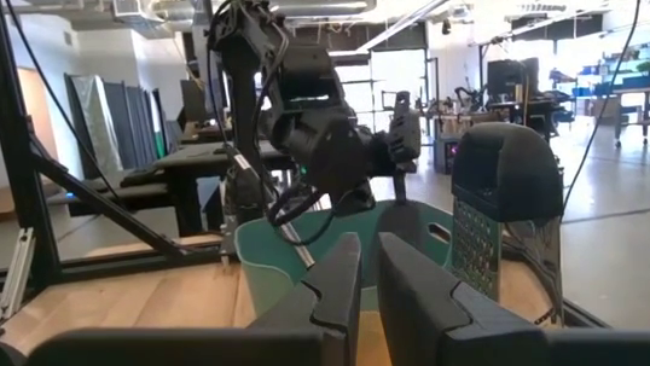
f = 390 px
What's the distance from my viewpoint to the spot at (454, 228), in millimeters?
410 mm, roughly.
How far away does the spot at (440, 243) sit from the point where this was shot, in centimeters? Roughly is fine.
Its depth is about 53 cm.
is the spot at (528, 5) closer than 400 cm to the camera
nope
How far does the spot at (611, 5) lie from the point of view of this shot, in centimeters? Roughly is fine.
Close to 515 cm.
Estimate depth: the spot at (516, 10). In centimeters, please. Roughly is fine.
The depth is 530 cm.
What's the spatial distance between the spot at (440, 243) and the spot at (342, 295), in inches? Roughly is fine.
Best guess: 19 in.
